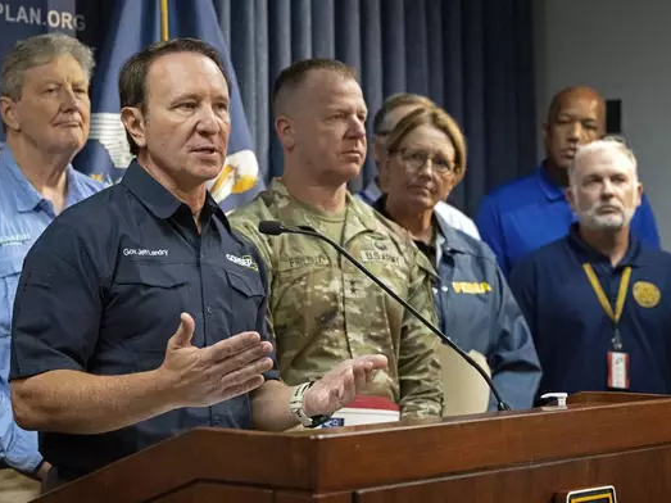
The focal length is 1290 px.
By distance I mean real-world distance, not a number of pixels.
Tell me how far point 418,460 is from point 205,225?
0.95 meters

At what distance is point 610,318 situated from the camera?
13.8ft

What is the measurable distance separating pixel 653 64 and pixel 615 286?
2.10 metres

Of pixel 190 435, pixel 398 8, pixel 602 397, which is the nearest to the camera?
pixel 190 435

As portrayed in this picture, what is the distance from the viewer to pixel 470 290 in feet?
12.5

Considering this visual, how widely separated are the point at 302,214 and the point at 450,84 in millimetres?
2659

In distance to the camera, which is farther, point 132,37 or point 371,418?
point 132,37

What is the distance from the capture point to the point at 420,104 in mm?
4191

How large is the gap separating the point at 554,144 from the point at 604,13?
1.41 m

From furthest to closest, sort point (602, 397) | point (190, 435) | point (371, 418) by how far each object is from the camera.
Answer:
point (371, 418) → point (602, 397) → point (190, 435)

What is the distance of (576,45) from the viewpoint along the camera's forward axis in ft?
20.5

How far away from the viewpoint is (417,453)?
1.65 m

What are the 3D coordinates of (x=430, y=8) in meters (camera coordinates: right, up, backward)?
(0.42, 1.07, -5.67)

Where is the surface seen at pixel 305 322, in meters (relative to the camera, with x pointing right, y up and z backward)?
(-0.07, -0.17, -3.10)

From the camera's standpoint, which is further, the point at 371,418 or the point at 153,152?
the point at 371,418

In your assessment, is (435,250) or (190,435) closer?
(190,435)

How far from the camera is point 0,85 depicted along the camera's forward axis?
339cm

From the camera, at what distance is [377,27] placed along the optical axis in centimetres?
535

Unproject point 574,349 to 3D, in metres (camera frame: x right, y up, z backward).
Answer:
(0.77, -0.32, -4.18)

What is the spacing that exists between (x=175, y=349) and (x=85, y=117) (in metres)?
1.63

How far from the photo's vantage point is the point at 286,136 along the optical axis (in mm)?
3361

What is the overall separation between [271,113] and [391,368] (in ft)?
6.09

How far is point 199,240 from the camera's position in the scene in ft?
8.01
